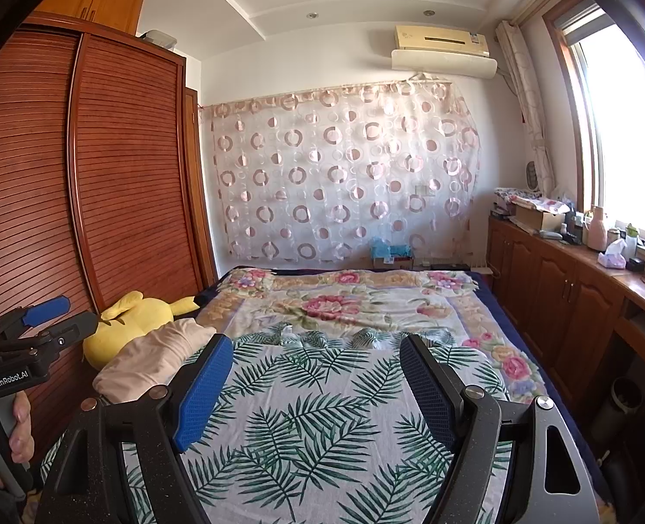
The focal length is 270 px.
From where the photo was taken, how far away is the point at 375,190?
6.703 ft

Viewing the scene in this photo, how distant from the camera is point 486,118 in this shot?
5.511 feet

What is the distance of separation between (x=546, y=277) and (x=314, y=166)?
5.982 feet

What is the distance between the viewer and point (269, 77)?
1.791 m

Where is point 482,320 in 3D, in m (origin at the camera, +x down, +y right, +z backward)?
(0.264, 0.739, -1.062)

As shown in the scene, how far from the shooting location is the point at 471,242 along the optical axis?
2.045 meters

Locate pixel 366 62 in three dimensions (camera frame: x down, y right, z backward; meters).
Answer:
(-1.569, 0.355, -1.672)

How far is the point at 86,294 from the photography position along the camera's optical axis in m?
0.634

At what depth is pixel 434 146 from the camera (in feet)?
6.024

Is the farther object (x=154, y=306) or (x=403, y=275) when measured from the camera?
(x=403, y=275)

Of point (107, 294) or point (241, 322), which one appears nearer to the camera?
point (107, 294)

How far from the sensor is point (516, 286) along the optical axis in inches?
59.73

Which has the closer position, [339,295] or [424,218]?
[339,295]

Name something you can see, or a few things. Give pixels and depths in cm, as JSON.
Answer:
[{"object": "leaf-print sheet", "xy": [318, 406], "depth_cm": 46.7}]

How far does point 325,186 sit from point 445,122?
1116 millimetres

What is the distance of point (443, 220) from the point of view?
202.3 cm

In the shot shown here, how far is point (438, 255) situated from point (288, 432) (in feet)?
6.666

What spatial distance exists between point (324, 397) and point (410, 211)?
1.845m
